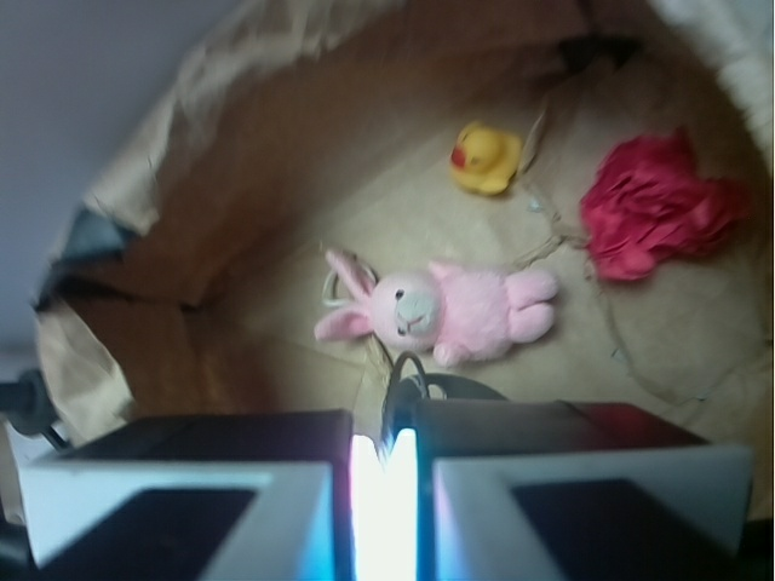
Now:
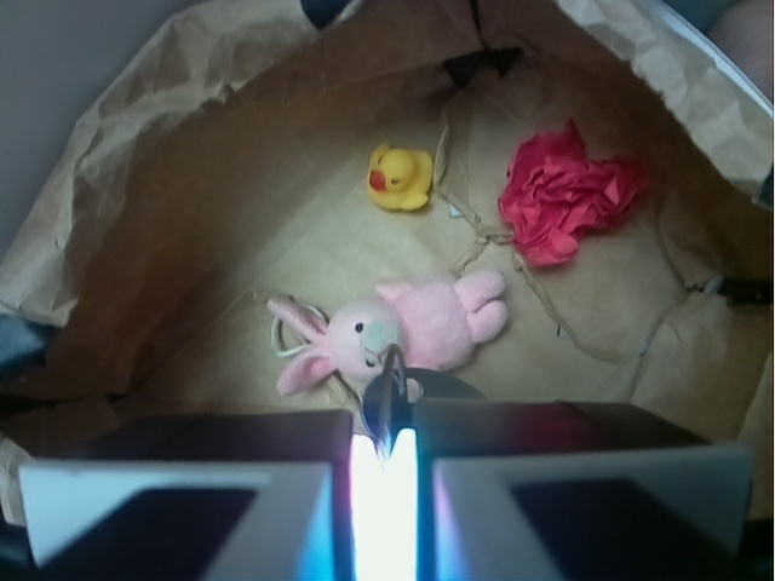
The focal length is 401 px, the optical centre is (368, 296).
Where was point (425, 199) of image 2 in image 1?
[505, 185]
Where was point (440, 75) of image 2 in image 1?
[552, 58]
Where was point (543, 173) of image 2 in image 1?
[632, 179]
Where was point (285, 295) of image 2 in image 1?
[349, 252]
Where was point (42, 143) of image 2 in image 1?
[156, 74]
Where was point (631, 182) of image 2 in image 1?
[728, 207]
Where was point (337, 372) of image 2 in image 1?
[373, 333]
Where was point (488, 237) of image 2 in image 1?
[563, 238]
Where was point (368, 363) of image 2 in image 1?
[399, 331]
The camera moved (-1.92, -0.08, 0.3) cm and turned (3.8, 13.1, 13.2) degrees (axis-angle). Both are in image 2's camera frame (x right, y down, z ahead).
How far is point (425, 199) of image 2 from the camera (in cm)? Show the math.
In image 1: (505, 185)
Lens distortion: small
Without the rotation = (505, 185) rotated by (-3.8, -13.1, -13.2) degrees = (384, 201)
Parallax in x = 384 − 425 = -41 px
Pixels from centre = 384 − 368 = 16 px
Depth = (focal length × move right − pixels from centre × move ahead) ÷ parallax = (401 × (-1.92) − 16 × 0.3) ÷ (-41) = (-769.92 − 4.8) ÷ (-41) = -774.72 ÷ (-41) = 18.9 cm
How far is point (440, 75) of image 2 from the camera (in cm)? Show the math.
In image 1: (552, 58)
Lens distortion: too large to triangulate
Depth ≈ 19.8 cm
